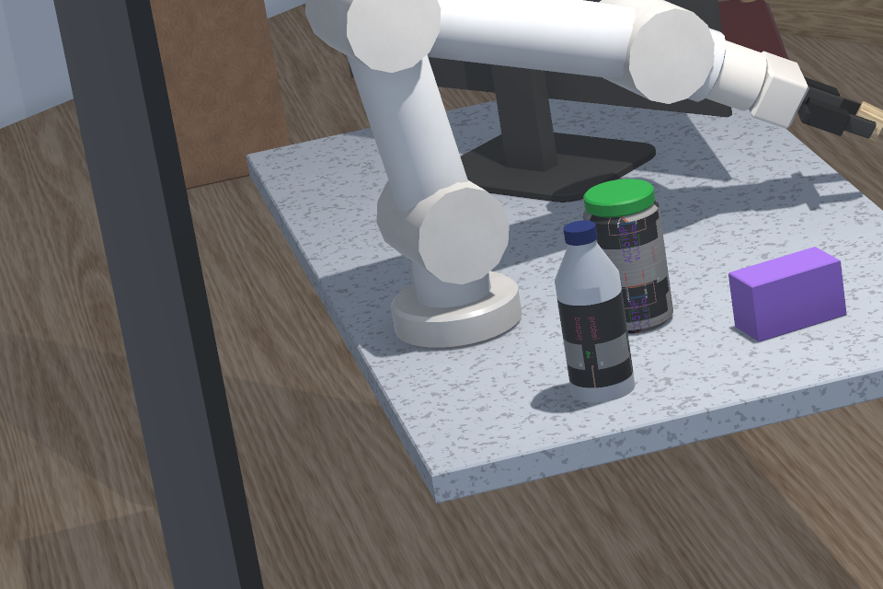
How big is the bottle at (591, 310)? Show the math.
Physical size ≈ 17.1 cm
Edge pixels: (578, 220), (604, 401)
Size in the image = √((604 − 578)² + (401 − 220)²) = 183 px
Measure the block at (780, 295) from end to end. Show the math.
Physical size ≈ 10.8 cm
Edge pixels: (733, 310), (841, 277)
Size in the image = √((841 − 733)² + (310 − 277)²) = 113 px
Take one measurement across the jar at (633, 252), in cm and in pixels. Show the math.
Physical size ≈ 14.8 cm
Edge pixels: (611, 181), (657, 326)
Size in the image = √((657 − 611)² + (326 − 181)²) = 152 px
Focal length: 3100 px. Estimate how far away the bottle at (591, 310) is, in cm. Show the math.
Depth = focal length × physical size ÷ size in the image = 3100 × 17.1 ÷ 183 = 289.7 cm
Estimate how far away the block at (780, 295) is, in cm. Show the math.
Depth = focal length × physical size ÷ size in the image = 3100 × 10.8 ÷ 113 = 296.3 cm
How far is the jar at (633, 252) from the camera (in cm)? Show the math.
Depth = focal length × physical size ÷ size in the image = 3100 × 14.8 ÷ 152 = 301.8 cm
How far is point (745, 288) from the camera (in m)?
2.942
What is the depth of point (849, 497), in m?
4.374
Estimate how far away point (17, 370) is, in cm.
532.6
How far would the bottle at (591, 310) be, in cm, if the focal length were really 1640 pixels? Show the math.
Depth = focal length × physical size ÷ size in the image = 1640 × 17.1 ÷ 183 = 153.2 cm
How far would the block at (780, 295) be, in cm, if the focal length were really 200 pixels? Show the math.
Depth = focal length × physical size ÷ size in the image = 200 × 10.8 ÷ 113 = 19.1 cm
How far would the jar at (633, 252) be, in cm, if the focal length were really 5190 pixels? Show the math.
Depth = focal length × physical size ÷ size in the image = 5190 × 14.8 ÷ 152 = 505.3 cm
